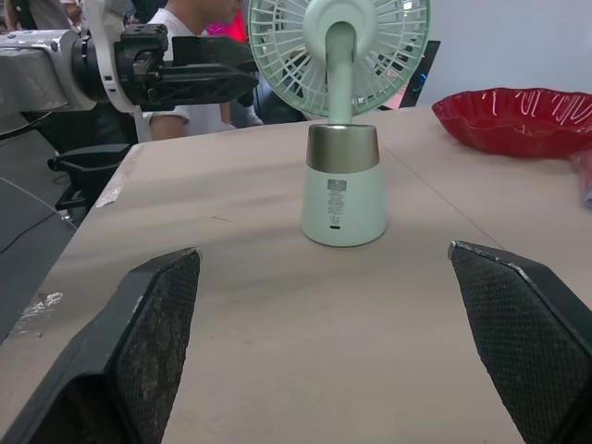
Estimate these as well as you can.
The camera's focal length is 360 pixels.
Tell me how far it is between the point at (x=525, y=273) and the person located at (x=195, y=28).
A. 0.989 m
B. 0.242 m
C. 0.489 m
A.
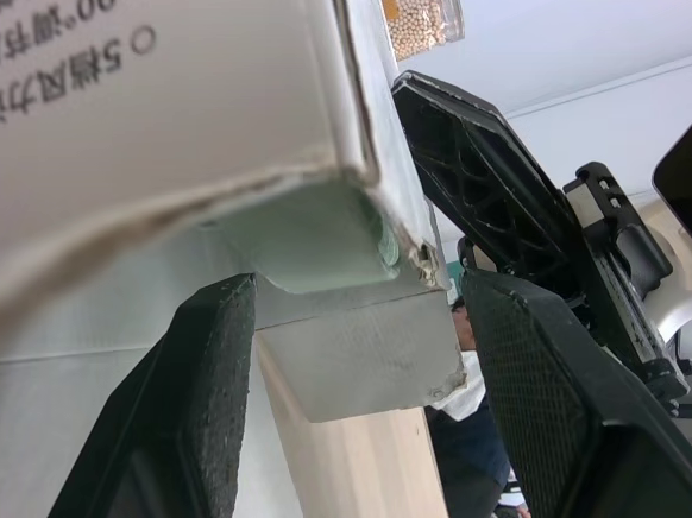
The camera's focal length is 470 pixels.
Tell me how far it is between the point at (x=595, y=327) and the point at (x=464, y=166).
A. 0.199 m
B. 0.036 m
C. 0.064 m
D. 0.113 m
C.
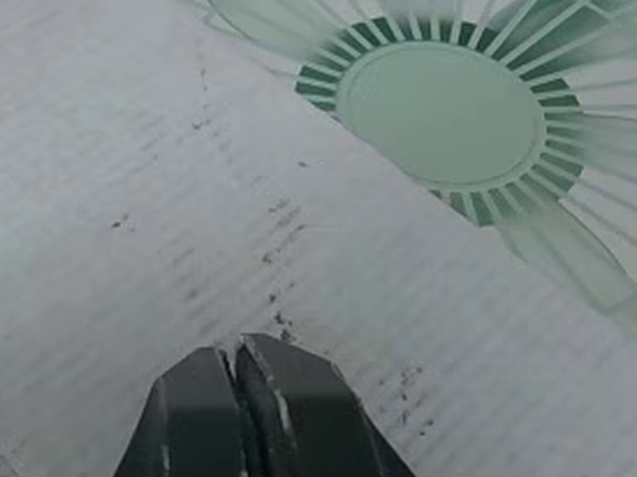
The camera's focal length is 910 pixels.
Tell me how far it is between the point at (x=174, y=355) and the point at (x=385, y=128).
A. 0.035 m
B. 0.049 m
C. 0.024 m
B.
